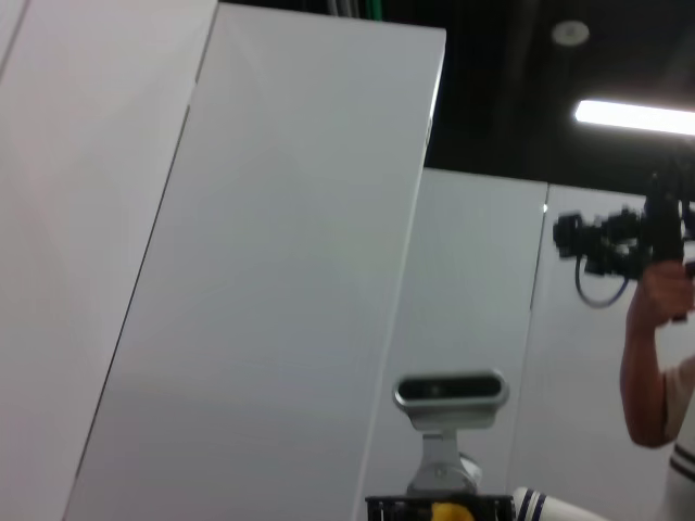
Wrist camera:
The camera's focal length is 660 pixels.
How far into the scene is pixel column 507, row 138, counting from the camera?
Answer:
430.4 cm
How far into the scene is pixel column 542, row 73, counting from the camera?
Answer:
408.6 cm
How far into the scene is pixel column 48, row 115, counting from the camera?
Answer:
78.4 cm
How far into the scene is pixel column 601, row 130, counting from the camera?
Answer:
424.9 cm
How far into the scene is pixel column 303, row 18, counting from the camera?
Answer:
117.2 cm
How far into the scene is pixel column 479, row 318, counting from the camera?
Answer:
155.8 cm
